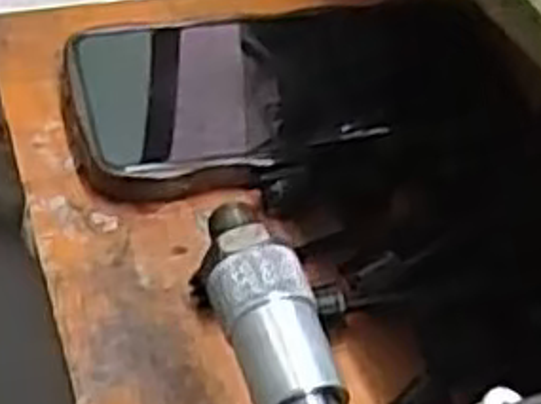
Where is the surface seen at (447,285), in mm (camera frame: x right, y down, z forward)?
(55, 26, 372)

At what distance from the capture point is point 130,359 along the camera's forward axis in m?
0.36

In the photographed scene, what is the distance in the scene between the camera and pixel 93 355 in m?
0.35

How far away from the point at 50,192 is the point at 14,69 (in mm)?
64

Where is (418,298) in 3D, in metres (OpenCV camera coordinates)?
(0.046, 0.030, 0.369)

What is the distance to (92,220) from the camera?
0.39 m

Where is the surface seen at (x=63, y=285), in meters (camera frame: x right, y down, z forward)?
(-0.065, 0.026, 0.370)

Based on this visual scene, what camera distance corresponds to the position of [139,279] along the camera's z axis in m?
0.38

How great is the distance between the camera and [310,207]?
392 mm

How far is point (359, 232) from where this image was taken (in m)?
0.40

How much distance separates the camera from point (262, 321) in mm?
282

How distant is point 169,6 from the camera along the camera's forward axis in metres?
0.47

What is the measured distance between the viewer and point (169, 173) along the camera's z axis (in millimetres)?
395
